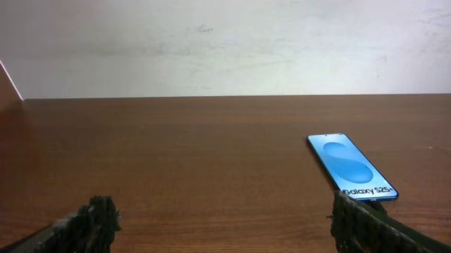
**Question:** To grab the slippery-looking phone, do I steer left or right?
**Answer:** Right.

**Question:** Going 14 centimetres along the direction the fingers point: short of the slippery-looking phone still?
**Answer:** Yes.

